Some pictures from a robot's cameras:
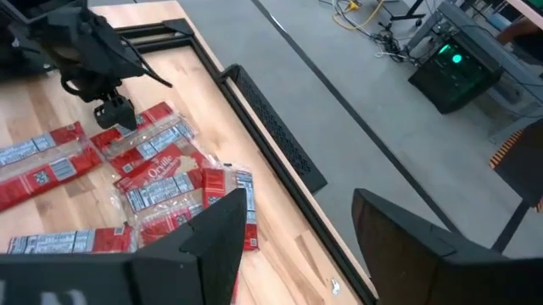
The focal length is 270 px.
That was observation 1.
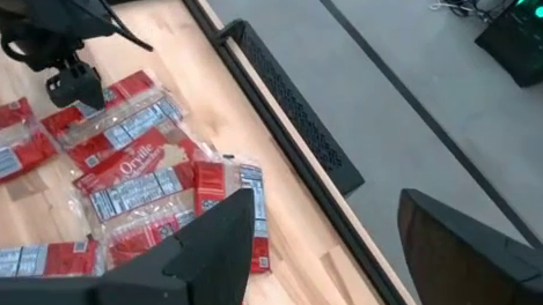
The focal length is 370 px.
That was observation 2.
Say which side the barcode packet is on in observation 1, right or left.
Left
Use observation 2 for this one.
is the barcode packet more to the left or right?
Left
